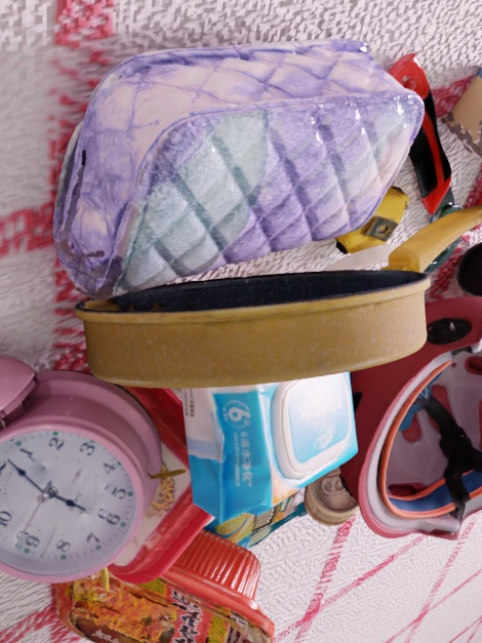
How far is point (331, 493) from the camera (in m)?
0.909
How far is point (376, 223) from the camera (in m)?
0.688
